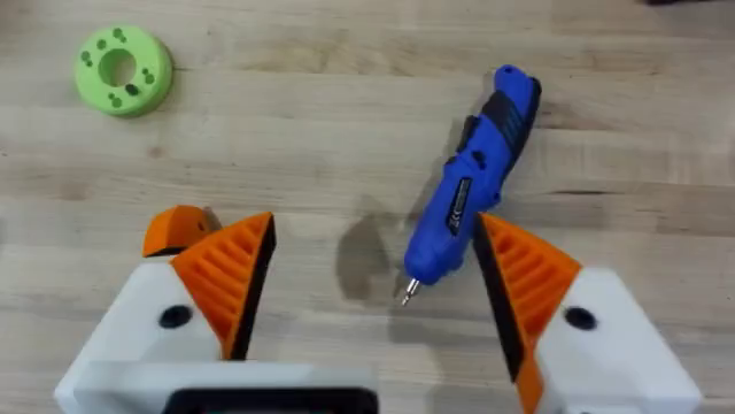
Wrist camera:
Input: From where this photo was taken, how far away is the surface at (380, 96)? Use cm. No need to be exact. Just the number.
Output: 40
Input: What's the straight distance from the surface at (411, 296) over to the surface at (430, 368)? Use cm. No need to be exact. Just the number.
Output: 7
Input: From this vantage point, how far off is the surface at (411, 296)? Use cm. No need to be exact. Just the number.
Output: 39
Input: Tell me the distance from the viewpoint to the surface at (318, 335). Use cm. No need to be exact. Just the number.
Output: 39
